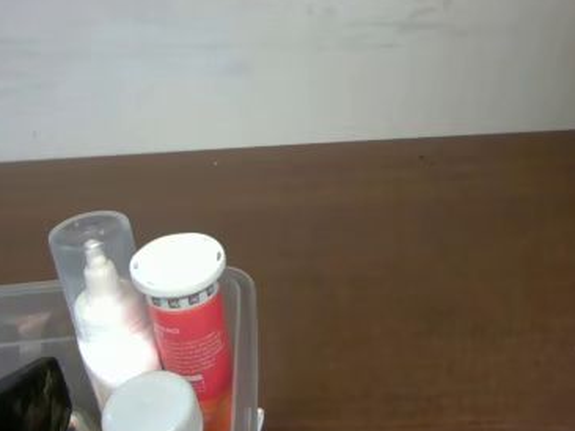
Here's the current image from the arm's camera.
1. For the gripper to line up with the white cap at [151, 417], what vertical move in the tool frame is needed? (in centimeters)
5.7 centimeters down relative to the gripper axis.
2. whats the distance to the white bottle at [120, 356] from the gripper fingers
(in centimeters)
It measures 13.1 centimeters.
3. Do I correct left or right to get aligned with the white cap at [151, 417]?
Left, no doubt.
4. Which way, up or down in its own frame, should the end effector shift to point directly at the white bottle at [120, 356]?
Go down.
